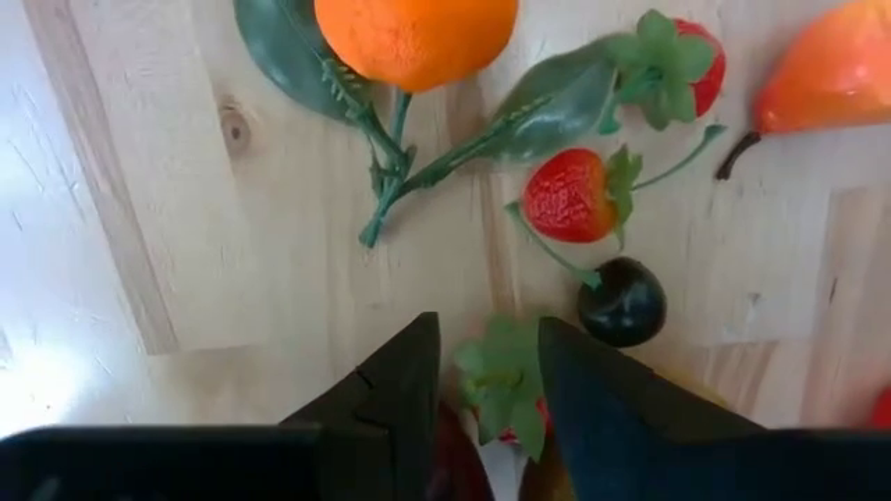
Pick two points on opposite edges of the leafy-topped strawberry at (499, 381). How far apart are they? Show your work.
True span ≈ 3.8 cm
Opposite edges: (495, 317), (504, 434)
Span in the image = sqrt((504 - 495)^2 + (434 - 317)^2) = 117 px
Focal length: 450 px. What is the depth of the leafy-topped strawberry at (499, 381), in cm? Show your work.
Depth = focal length * true span / span in the image = 450 * 3.8 / 117 = 14.6 cm
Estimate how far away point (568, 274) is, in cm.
13.7
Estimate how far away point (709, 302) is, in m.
0.142
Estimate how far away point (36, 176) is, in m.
0.130
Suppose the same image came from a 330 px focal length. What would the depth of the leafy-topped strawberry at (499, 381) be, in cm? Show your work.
Depth = focal length * true span / span in the image = 330 * 3.8 / 117 = 10.7 cm
